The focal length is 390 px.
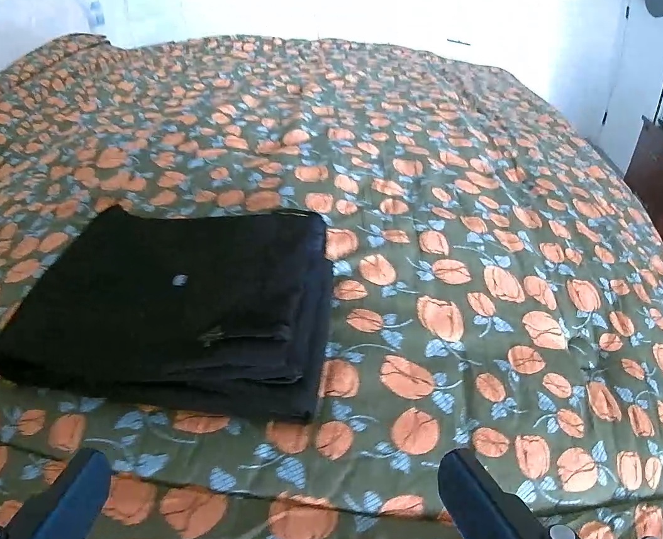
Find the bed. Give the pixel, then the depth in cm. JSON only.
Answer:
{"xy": [487, 234], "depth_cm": 50.0}

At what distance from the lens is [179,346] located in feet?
0.961

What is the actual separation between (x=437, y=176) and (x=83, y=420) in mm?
582

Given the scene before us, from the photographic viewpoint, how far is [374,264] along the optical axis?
1.451ft

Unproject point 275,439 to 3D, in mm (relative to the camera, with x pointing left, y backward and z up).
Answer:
(42, -279, -132)

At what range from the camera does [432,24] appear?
186.3 centimetres

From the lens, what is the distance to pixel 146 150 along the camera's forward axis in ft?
2.155

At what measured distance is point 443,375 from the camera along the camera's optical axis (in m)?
0.338

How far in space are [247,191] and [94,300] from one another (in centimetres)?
27.7

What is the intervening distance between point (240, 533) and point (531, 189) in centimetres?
65.9

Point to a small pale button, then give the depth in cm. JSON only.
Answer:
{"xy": [178, 280], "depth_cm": 35.2}

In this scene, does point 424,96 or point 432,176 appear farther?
point 424,96

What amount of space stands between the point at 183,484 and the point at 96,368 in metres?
0.124

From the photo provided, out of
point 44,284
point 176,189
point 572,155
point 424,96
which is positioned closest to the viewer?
point 44,284

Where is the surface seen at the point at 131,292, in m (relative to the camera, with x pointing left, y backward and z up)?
(0.192, -0.339, -0.017)

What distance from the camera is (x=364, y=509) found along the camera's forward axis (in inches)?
9.47

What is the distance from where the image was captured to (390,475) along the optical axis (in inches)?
10.38

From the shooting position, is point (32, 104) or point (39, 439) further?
point (32, 104)

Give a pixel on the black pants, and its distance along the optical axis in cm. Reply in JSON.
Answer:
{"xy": [172, 316], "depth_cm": 31.8}

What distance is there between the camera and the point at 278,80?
3.231 feet
